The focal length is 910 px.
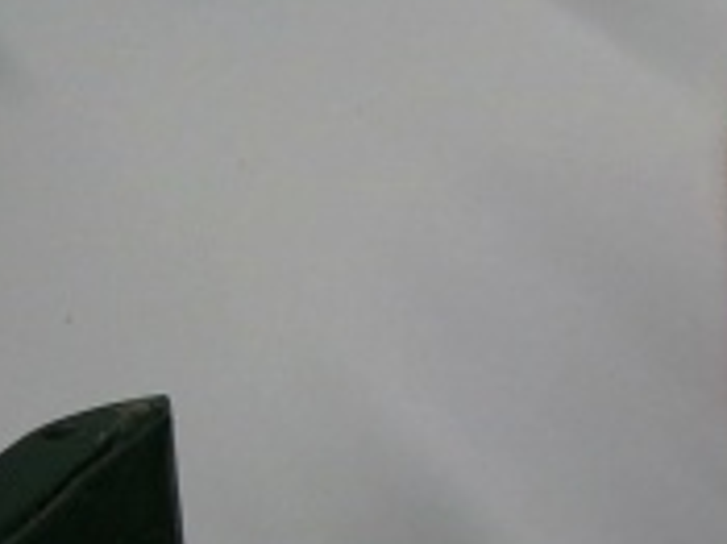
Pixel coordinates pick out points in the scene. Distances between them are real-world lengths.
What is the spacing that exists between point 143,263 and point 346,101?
0.06 meters

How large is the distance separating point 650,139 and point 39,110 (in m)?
0.16

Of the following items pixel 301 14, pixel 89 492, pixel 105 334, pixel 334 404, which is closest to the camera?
pixel 89 492

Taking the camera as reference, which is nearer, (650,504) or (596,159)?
(650,504)

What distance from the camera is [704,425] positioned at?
14.5 cm

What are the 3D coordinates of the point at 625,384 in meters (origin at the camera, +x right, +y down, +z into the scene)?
(0.046, 0.020, 0.154)

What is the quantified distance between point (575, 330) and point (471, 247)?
3.0cm

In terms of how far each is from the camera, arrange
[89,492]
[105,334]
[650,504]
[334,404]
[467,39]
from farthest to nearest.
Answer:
[467,39]
[105,334]
[334,404]
[650,504]
[89,492]

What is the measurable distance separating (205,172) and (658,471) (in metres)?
0.13

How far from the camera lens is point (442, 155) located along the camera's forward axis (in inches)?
7.97

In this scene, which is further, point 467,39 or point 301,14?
point 301,14

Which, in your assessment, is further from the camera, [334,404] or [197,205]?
[197,205]

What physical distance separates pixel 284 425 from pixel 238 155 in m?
0.08

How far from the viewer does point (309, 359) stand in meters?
0.18

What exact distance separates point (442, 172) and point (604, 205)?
0.04 metres

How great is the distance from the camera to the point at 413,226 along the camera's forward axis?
0.19m

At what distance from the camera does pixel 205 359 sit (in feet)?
0.61

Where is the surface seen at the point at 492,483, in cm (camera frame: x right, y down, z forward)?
(2.2, 3.6, 15.0)

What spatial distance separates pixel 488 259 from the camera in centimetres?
18.1

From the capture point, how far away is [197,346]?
188 mm

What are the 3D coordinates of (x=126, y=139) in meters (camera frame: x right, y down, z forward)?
(-0.055, -0.031, 0.236)

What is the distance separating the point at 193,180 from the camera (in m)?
0.22

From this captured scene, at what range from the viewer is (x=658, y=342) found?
0.16m
